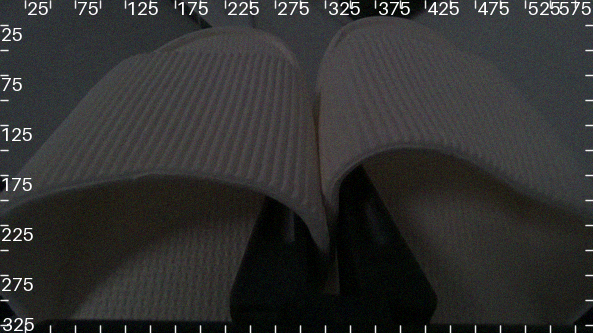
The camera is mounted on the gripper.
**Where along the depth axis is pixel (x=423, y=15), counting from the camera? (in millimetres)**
The distance from the camera to pixel (x=423, y=15) comes out to 342mm.

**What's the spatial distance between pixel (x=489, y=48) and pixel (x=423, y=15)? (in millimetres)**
The straight-line distance between pixel (x=489, y=48) and pixel (x=423, y=15) is 80mm.

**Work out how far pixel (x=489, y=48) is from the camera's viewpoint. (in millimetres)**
Looking through the camera, pixel (x=489, y=48) is about 314mm away.

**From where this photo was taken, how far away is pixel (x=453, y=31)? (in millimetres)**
From where the picture was taken, pixel (x=453, y=31) is about 328mm away.

